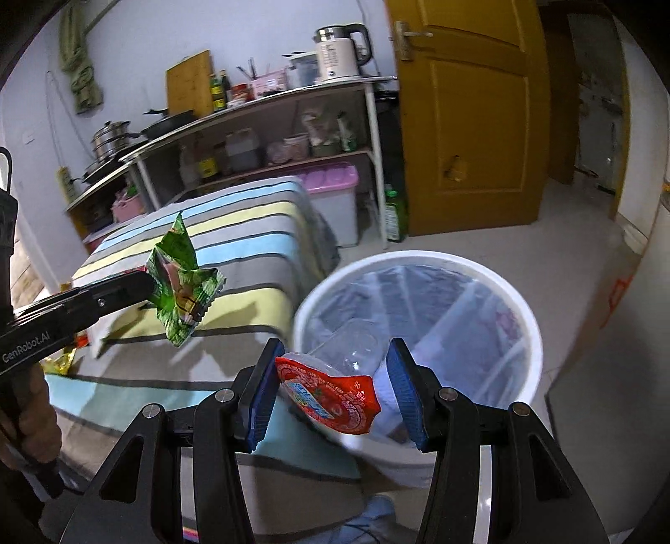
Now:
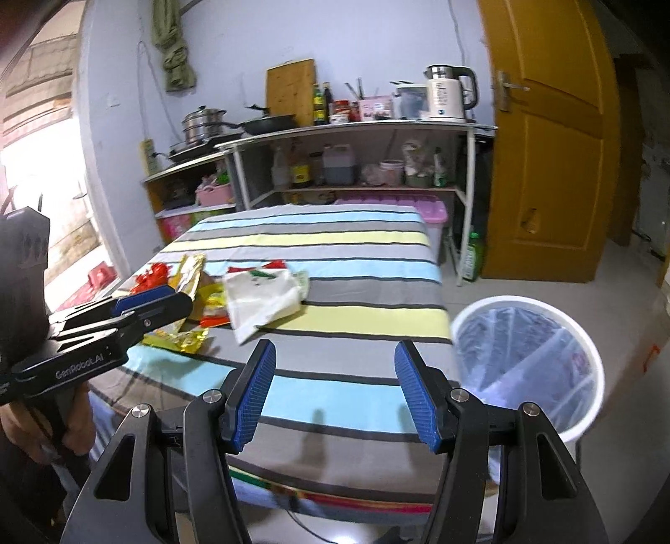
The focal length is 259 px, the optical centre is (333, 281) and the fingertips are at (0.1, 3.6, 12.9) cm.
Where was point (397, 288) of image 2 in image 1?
[230, 271]
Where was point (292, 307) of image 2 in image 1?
[132, 314]
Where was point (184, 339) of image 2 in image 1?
[61, 362]
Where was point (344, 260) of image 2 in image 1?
[195, 251]
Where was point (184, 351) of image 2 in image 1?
[62, 373]
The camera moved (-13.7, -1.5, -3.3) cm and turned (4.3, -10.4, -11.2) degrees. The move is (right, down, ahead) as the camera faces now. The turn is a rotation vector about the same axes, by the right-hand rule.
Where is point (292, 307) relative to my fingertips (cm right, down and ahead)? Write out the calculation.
Same point in image 1: (132, 314)
Lens distortion: too large to triangulate
Depth by eye ≈ 27.4 cm
Right of the camera = (x - centre x) · depth / focal length = (292 - 333) · 27.4 / 259 = -4.3 cm
Down from the camera = (y - centre y) · depth / focal length = (307 - 281) · 27.4 / 259 = 2.8 cm
Offset = (right, down, depth) - fingertips = (-4.3, 2.8, 27.4) - (0.1, 3.6, 12.9) = (-4.4, -0.8, 14.5) cm
Between the fingers? no
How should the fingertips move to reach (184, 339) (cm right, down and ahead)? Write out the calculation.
Same point in image 1: (61, 362)
Lens distortion: too large to triangulate
Depth by eye ≈ 24.2 cm
Right of the camera ≈ -16.1 cm
Down from the camera ≈ 6.2 cm
Offset = (right, down, depth) - fingertips = (-16.1, 6.2, 24.2) - (0.1, 3.6, 12.9) = (-16.2, 2.6, 11.3) cm
Between the fingers? no
